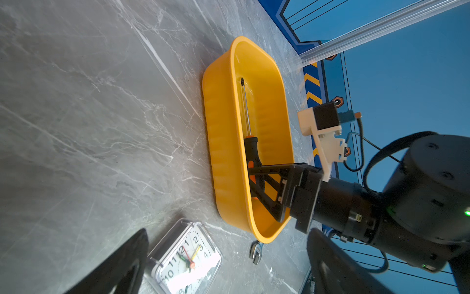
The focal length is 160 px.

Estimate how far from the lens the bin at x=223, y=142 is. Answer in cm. 19.9 cm
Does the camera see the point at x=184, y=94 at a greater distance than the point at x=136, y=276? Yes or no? Yes
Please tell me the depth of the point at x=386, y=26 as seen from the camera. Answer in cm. 57.3 cm
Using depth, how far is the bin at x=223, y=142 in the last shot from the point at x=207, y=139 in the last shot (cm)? 4.0 cm
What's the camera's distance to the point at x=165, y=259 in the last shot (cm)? 14.8 cm
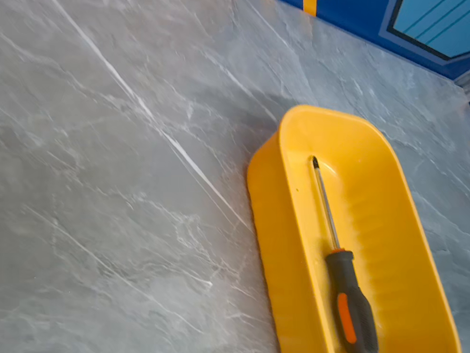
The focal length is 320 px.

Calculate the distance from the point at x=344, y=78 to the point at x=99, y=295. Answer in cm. 44.2 cm
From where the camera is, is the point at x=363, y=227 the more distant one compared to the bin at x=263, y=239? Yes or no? Yes
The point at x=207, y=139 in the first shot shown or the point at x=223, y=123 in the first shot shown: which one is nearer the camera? The point at x=223, y=123 in the first shot shown
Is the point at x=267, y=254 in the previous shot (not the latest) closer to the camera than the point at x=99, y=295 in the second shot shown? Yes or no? No
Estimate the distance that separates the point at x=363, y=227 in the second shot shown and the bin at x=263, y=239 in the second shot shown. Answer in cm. 14.5 cm
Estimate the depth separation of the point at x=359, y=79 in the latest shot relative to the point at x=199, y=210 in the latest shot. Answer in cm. 25.2 cm
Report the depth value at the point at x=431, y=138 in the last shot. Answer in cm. 59.2 cm
